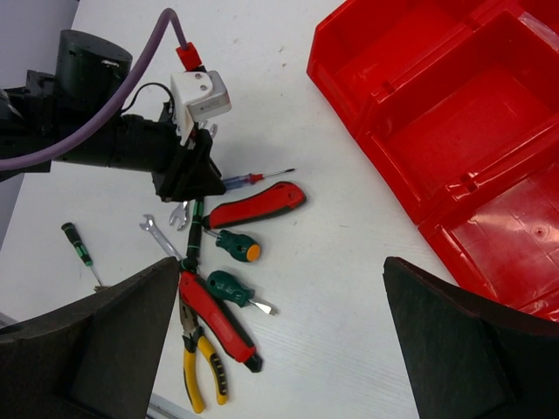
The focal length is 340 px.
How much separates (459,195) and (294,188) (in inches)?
7.40

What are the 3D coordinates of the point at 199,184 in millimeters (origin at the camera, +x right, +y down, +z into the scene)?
(-105, -34, 428)

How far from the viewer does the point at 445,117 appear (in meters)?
0.374

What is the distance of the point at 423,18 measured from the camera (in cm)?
40.7

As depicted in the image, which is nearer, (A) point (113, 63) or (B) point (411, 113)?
(A) point (113, 63)

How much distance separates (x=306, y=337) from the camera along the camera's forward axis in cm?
39.4

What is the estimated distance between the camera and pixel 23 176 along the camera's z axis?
2.423 feet

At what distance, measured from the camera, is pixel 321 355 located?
0.382 m

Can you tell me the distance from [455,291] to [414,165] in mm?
303

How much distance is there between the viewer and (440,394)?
0.097 metres

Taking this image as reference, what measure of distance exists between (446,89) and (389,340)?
0.271 m

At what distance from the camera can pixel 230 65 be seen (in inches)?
20.91

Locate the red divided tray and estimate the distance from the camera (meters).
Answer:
[454, 113], 0.371 meters

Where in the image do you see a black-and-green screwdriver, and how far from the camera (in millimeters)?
[77,244], 579 millimeters

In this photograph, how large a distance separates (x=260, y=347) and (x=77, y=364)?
36.2 cm

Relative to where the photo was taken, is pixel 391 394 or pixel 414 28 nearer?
pixel 391 394

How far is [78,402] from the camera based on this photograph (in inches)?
3.02

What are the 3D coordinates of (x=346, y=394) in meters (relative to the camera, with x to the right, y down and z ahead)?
(0.067, 0.195, 0.363)

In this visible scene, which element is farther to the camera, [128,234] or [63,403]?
[128,234]
